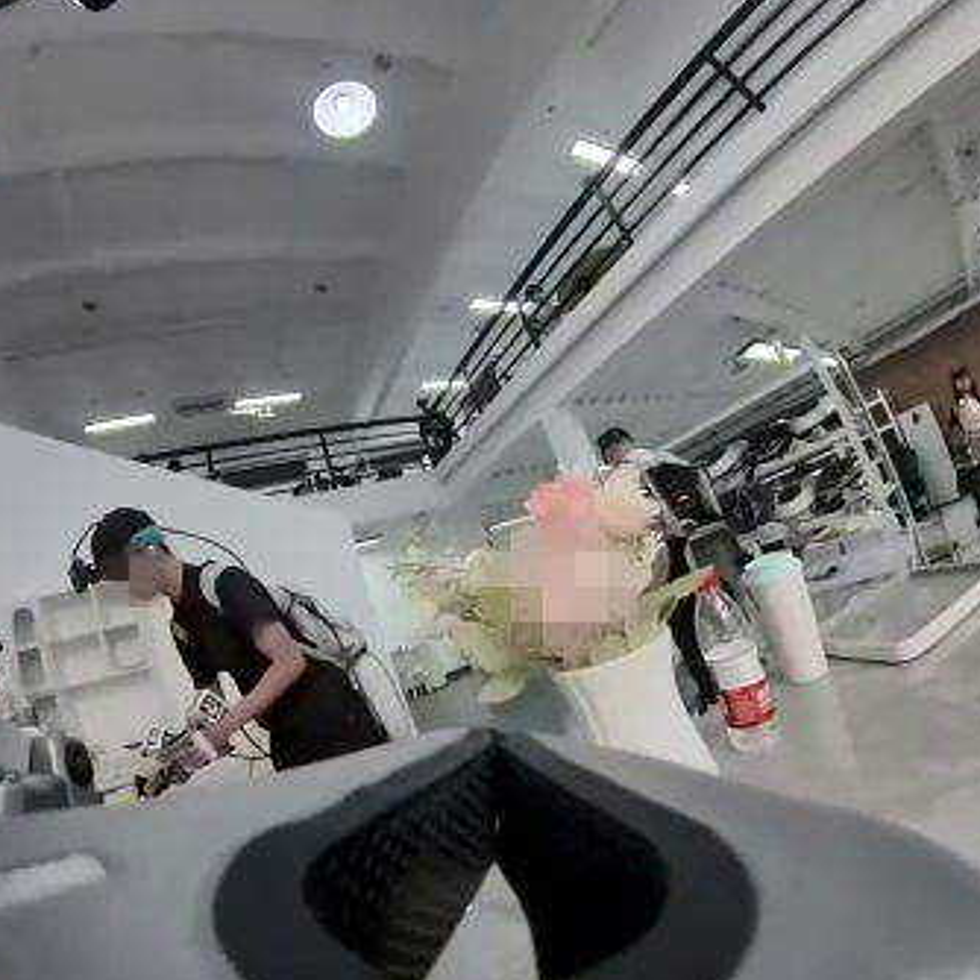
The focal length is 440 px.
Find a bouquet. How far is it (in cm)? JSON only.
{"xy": [576, 594], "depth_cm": 23.0}
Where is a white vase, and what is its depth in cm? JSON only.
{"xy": [620, 702], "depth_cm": 23.7}
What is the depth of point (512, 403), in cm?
431.6
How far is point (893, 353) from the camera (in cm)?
469.8
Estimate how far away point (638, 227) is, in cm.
302.7
